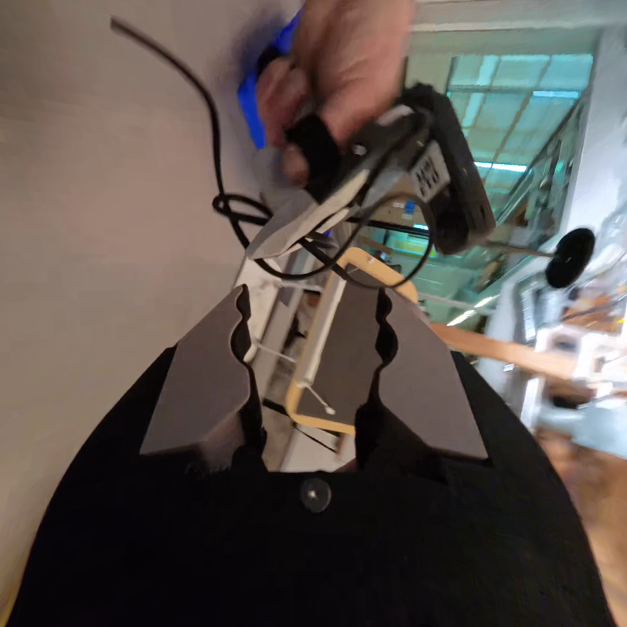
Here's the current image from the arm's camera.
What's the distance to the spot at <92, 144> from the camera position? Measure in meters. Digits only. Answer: 0.222
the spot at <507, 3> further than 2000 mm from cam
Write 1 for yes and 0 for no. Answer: 1
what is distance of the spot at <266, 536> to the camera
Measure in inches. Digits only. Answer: 1.7
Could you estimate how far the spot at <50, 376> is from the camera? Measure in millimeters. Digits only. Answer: 240
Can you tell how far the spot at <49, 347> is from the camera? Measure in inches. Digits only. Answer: 9.2
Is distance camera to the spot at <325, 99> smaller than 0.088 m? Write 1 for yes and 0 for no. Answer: 0
